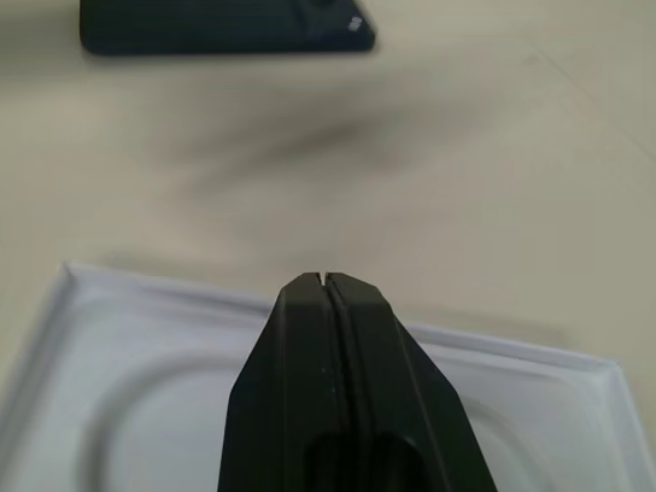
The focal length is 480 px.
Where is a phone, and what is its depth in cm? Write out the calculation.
Position in the image: (130, 28)
Edges: (79, 17), (362, 13)
Size in the image = sqrt((362 - 79)^2 + (17 - 13)^2) = 283 px
True size: about 15.3 cm
Distance from the camera = focal length * true size / size in the image = 480 * 15.3 / 283 = 26.0 cm
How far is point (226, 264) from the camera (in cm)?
16.6
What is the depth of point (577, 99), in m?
0.241
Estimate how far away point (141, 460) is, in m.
0.128
